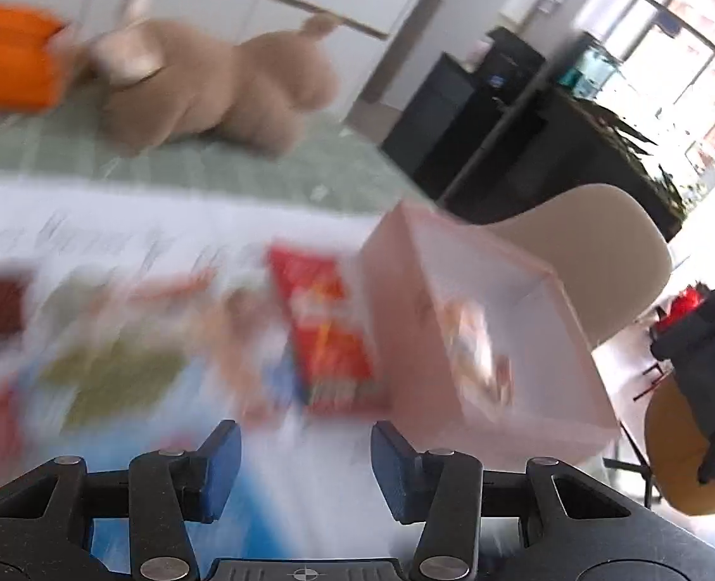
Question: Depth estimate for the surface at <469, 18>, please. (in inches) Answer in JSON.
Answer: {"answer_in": 107.9}

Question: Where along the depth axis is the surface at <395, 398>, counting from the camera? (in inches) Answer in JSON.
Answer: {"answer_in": 12.3}

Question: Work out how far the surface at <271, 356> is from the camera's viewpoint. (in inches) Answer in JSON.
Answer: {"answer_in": 11.5}

